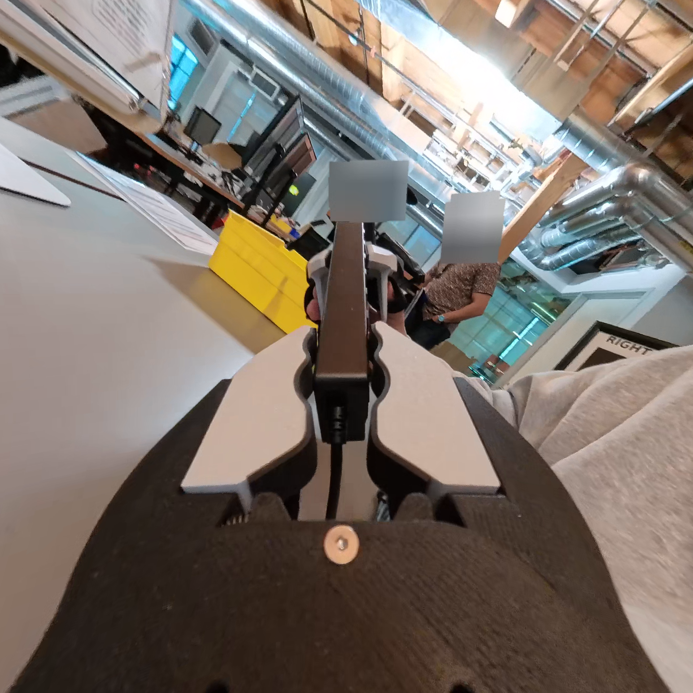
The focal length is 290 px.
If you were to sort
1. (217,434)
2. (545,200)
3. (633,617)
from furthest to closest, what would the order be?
(545,200) → (633,617) → (217,434)

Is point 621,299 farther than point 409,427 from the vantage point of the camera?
Yes

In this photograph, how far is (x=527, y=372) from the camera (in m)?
3.611

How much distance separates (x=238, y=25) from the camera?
4855mm

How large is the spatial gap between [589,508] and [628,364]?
0.178m

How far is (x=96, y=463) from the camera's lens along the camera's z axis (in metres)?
0.142

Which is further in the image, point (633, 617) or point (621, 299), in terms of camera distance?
point (621, 299)

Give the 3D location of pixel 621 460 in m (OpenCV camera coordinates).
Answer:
(0.242, 0.100, 0.255)

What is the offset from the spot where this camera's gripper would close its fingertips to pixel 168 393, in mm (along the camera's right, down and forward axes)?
(-127, 43, 65)

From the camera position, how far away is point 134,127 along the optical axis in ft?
1.152

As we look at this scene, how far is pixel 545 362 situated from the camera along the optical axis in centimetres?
343.4

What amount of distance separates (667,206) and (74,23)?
118.69 inches

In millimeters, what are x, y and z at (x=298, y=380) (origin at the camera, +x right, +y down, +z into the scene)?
(-16, 11, 94)

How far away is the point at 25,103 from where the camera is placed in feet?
1.000

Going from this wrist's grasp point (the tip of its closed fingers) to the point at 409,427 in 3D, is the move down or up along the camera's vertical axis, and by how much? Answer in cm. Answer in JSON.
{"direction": "down", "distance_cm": 3.0}

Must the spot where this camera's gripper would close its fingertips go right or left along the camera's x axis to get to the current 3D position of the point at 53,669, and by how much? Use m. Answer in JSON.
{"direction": "left", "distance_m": 0.039}

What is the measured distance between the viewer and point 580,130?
2154 millimetres

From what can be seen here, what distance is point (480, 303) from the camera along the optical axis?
2.061 meters

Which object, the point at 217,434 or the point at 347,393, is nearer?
the point at 217,434

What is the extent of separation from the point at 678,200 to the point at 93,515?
3098mm

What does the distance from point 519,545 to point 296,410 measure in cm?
5.7

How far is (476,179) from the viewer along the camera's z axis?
439.3cm

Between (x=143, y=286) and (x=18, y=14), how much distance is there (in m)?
0.205

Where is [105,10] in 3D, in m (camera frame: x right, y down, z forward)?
(-0.229, -0.320, 0.277)

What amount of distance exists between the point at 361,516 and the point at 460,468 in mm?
205

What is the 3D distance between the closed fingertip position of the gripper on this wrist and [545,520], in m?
0.106

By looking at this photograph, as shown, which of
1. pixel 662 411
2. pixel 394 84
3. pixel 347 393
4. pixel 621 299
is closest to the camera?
pixel 347 393
